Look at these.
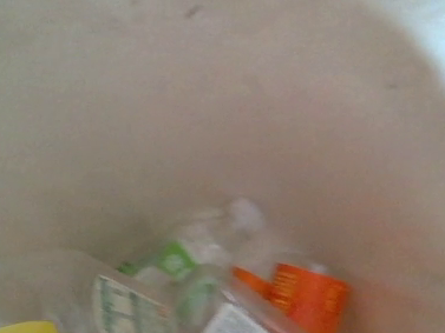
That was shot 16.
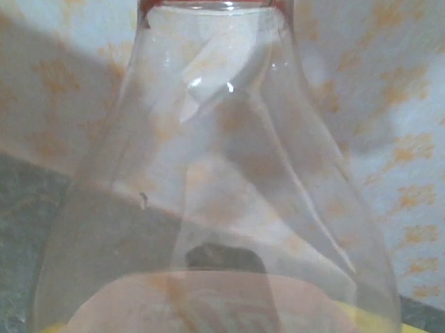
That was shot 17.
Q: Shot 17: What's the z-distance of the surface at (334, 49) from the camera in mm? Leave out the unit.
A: 395
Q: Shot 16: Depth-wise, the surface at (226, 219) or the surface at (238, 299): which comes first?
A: surface at (238, 299)
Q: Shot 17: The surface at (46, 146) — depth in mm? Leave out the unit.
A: 538
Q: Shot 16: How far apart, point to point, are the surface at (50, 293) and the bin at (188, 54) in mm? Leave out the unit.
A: 114
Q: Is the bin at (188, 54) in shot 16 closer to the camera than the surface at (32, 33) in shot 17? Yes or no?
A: yes
